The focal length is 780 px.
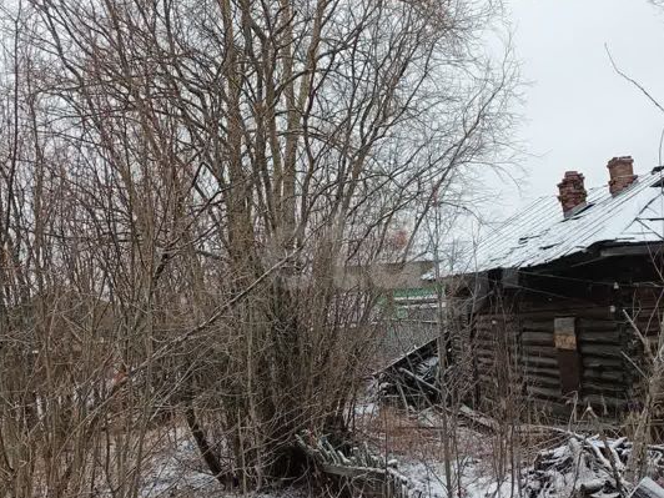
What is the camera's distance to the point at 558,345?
41.2ft

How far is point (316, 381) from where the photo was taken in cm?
987

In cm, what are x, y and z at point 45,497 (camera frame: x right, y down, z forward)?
(-126, 110, 353)

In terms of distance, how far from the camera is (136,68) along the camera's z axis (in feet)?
14.7

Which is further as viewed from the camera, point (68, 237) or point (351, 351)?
point (351, 351)

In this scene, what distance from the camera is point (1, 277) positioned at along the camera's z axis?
13.4 ft

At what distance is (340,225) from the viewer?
9940mm

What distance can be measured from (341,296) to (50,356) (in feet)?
21.0

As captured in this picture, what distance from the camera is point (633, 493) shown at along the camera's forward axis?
18.7ft

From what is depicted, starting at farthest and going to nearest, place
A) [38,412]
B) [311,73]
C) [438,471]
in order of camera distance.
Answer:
1. [311,73]
2. [438,471]
3. [38,412]

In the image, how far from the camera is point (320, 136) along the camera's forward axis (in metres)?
10.0

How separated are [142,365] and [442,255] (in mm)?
7070

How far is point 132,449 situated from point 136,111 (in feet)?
5.44

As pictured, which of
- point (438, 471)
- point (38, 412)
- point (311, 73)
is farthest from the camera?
point (311, 73)

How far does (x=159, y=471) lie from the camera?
19.4 feet

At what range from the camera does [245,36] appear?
10108mm

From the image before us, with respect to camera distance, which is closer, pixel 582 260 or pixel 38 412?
pixel 38 412

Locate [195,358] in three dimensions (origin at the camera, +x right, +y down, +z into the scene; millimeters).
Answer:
(-912, 740, 5328)

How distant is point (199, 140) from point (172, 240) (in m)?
2.24

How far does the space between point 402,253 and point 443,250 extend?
0.60 metres

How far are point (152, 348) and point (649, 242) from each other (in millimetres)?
7856

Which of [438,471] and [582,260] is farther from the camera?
[582,260]

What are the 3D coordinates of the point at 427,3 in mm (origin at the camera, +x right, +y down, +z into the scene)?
(1365, -3495, 11042)
